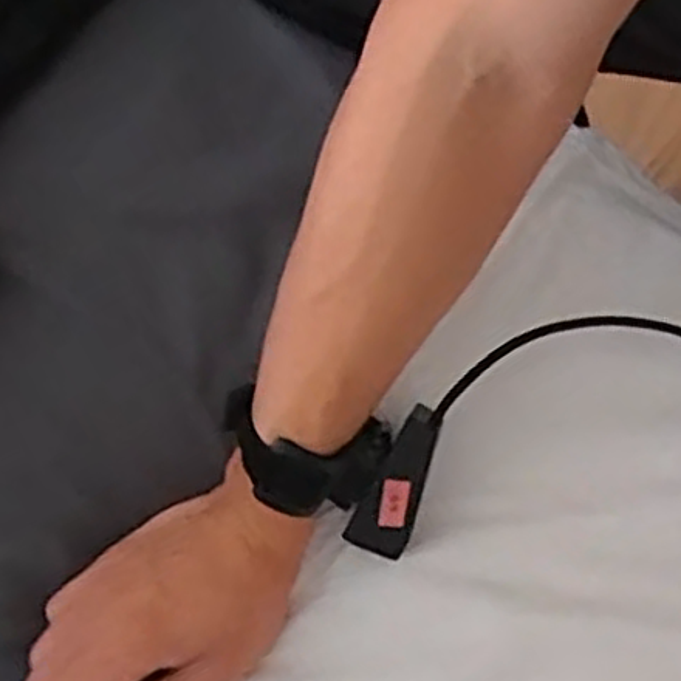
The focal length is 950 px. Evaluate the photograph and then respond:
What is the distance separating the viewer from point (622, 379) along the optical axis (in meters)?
0.512

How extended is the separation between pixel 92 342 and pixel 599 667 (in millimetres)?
297

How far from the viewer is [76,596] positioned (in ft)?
1.558

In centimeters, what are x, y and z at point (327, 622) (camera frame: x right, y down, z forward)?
(-0.8, 13.4, 48.1)

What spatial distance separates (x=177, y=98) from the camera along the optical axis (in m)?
0.529

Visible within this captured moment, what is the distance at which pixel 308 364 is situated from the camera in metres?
0.416

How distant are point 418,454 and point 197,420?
123mm

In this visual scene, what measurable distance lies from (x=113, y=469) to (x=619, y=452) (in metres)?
0.260

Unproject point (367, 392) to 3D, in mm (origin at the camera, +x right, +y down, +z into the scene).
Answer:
(11, 21, 432)

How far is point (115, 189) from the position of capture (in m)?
0.517

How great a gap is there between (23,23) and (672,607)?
45.8 cm

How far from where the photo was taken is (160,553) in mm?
470

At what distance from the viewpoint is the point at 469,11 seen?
1.025 feet

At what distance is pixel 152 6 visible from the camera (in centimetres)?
55.2

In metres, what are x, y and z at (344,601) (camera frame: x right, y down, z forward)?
(0.000, 0.124, 0.483)

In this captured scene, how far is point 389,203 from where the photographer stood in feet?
1.166
